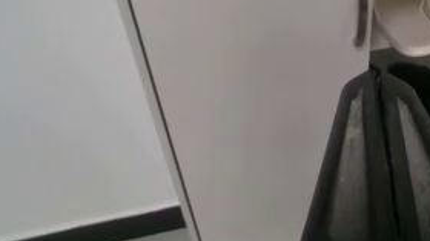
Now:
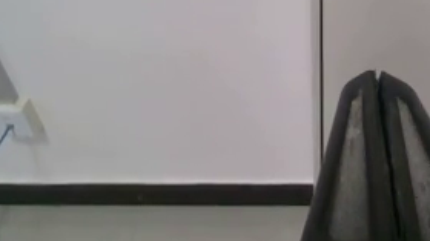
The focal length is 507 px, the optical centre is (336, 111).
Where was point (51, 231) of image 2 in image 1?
out of view
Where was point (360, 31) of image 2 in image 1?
[183, 43]
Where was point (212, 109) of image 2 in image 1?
[68, 148]
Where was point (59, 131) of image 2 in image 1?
out of view
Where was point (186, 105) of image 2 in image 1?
[36, 148]
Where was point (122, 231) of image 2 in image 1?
out of view
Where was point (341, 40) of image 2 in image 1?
[165, 56]
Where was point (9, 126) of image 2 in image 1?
out of view
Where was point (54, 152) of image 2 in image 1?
out of view
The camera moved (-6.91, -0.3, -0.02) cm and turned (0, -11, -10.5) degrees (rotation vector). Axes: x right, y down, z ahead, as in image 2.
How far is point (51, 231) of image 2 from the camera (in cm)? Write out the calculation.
Same point in image 1: out of view, so can't triangulate
Depth ~ 118.2 cm
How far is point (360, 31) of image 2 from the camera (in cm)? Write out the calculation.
Same point in image 1: (183, 43)
Lens distortion: small
With the camera's turn undone = (183, 43) rotated by (0, 11, 10.5) degrees = (298, 28)
Shift in x = 298 - 360 = -62 px
Pixels from centre = 298 - 336 = -38 px
Depth = (focal length * move right - pixels from centre * move ahead) / shift = (507 * (-6.91) - (-38) * (-0.02)) / (-62) = (-3503.37 - 0.76) / (-62) = -3504.13 / (-62) = 56.5 cm
